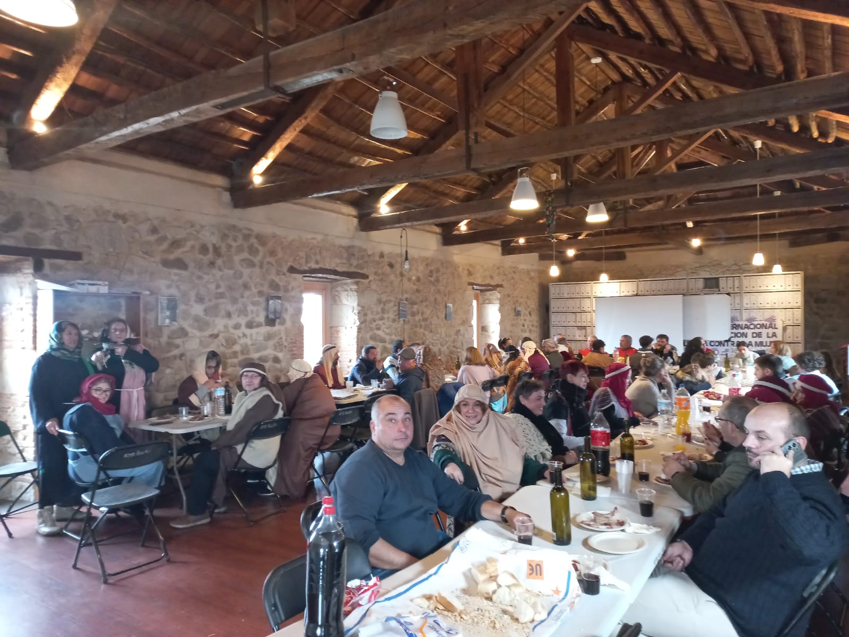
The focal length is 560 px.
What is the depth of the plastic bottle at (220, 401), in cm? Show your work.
Opposite edges: (219, 386), (220, 416)
Physical size ~ 25.1 cm
Size in pixels = sqrt((220 - 219)**2 + (416 - 386)**2) = 30 px
Depth = focal length * physical size / size in pixels = 560 * 25.1 / 30 = 468.5 cm
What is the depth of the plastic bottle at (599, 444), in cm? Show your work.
Opposite edges: (600, 412), (600, 475)
Physical size ~ 31.4 cm
Size in pixels = 475 - 412 = 63 px
Depth = focal length * physical size / size in pixels = 560 * 31.4 / 63 = 279.1 cm
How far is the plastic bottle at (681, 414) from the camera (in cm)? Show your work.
Opposite edges: (682, 387), (683, 435)
Physical size ~ 34.3 cm
Size in pixels = sqrt((683 - 682)**2 + (435 - 387)**2) = 48 px
Depth = focal length * physical size / size in pixels = 560 * 34.3 / 48 = 400.2 cm
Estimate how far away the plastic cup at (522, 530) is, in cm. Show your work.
Opposite edges: (524, 515), (524, 544)
Physical size ~ 9.6 cm
Size in pixels = 544 - 515 = 29 px
Depth = focal length * physical size / size in pixels = 560 * 9.6 / 29 = 185.4 cm
